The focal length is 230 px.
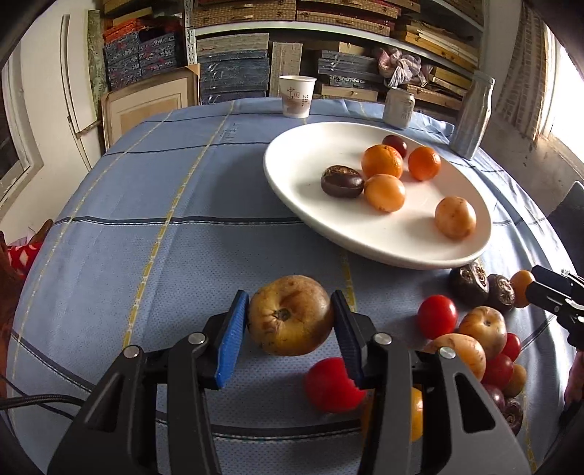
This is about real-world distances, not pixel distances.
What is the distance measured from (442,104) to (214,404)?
1.622m

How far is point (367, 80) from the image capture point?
1002 millimetres

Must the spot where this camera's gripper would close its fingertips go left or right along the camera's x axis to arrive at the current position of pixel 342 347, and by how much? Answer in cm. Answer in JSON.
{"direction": "right", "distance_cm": 2.5}

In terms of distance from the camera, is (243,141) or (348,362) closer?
(348,362)

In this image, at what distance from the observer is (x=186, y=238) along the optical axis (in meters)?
0.180

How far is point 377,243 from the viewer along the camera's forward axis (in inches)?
6.68

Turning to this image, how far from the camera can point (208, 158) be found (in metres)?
0.274

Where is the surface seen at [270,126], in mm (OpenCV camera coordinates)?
(-32, -199, 356)

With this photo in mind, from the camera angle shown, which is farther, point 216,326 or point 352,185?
point 352,185

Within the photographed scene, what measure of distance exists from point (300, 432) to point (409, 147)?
1.145 ft

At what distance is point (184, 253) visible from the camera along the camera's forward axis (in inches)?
6.68

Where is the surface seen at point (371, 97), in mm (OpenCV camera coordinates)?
(490, -857, 1073)

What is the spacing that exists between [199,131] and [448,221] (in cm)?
39.3

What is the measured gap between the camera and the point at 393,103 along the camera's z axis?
372 mm

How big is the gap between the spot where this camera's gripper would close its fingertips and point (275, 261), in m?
0.044

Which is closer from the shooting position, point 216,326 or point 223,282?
point 216,326

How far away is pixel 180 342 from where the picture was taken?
71 mm

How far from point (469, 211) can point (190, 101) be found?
1249 millimetres

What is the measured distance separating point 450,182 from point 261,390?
30.6 centimetres

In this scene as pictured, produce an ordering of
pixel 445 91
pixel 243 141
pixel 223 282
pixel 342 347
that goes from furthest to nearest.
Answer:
pixel 445 91 > pixel 243 141 > pixel 223 282 > pixel 342 347

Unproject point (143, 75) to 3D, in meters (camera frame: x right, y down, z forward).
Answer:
(-0.864, -0.986, 0.846)

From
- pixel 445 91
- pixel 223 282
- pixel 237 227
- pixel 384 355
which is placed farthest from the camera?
pixel 445 91

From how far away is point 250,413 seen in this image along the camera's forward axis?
0.320 ft

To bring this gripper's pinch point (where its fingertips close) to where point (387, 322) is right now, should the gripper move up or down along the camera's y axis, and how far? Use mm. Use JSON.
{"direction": "down", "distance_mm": 21}

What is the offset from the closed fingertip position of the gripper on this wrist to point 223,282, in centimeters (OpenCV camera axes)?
(-4.6, -0.5, 2.4)

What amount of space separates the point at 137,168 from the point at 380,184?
0.312 meters

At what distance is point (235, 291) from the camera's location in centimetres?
15.0
